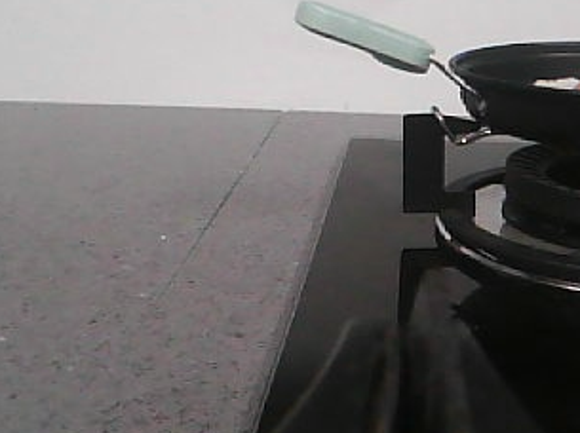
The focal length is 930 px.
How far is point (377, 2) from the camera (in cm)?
72.6
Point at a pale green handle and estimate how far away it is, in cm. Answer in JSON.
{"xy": [400, 50], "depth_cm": 41.6}
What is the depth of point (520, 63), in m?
0.519
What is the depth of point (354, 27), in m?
0.410
